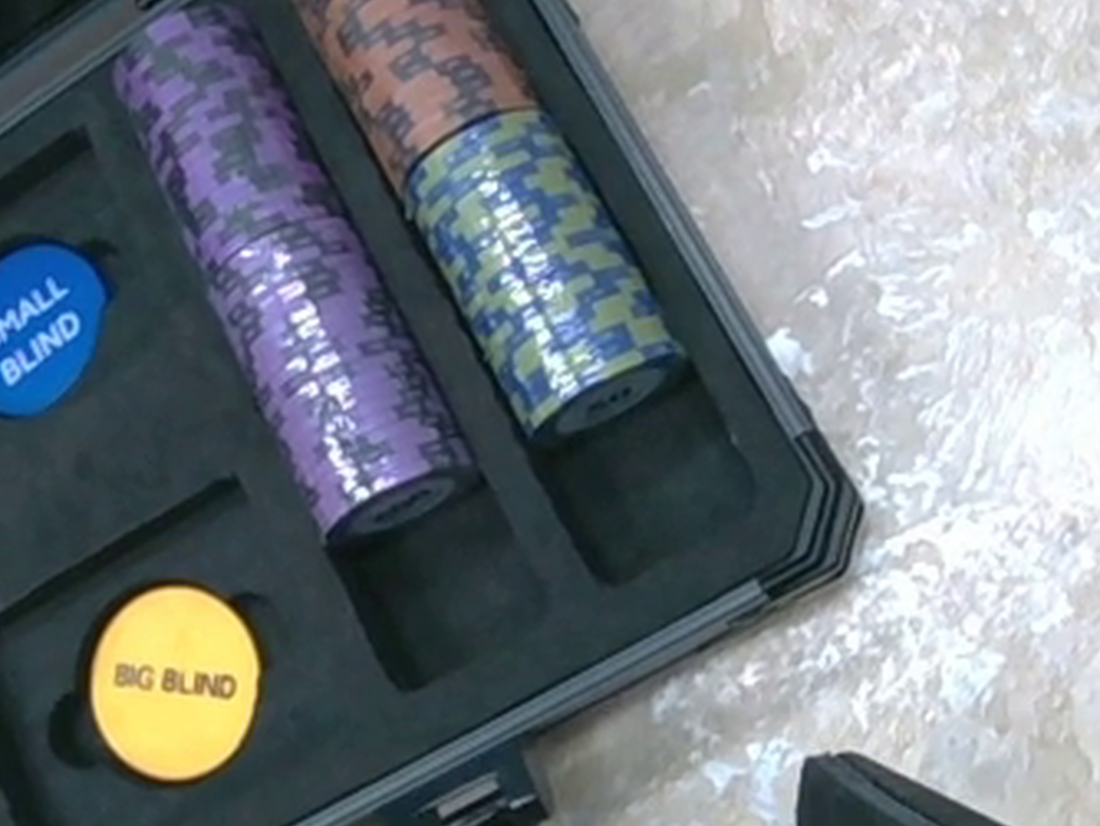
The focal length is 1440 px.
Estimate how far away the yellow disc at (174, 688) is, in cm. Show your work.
Actual size ≈ 4.8 cm
Edge pixels: (174, 587), (174, 781)
Size in pixels = 781 − 587 = 194 px
Distance from the camera = focal length × actual size ÷ size in pixels = 1440 × 4.8 ÷ 194 = 35.6 cm
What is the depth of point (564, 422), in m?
0.319
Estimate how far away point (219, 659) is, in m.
0.356
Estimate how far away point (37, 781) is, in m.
0.361
